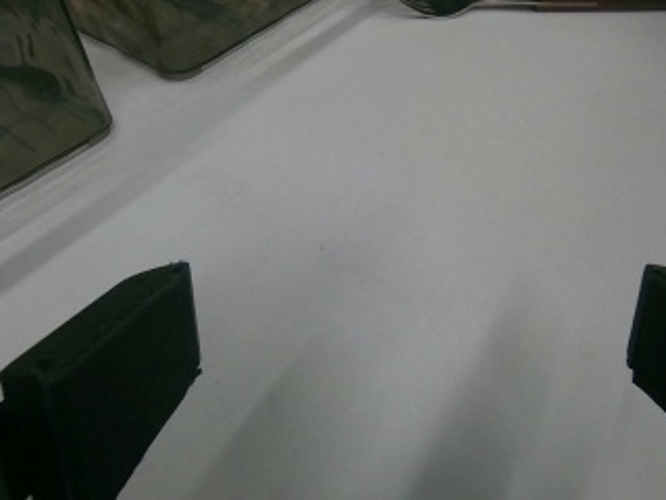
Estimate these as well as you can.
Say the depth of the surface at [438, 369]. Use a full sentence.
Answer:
Judging by eye, the surface at [438, 369] is 12.9 cm from the camera.
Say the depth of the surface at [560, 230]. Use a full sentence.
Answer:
Judging by eye, the surface at [560, 230] is 16.2 cm from the camera.
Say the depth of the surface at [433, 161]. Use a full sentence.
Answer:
Judging by eye, the surface at [433, 161] is 17.9 cm from the camera.
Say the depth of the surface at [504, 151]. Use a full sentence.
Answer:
Judging by eye, the surface at [504, 151] is 18.5 cm from the camera.
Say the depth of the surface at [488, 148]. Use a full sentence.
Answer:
Judging by eye, the surface at [488, 148] is 18.5 cm from the camera.
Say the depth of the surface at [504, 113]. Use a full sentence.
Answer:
Judging by eye, the surface at [504, 113] is 20.0 cm from the camera.
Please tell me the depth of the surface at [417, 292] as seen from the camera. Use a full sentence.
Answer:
The distance between the lens and the surface at [417, 292] is 14.4 cm.
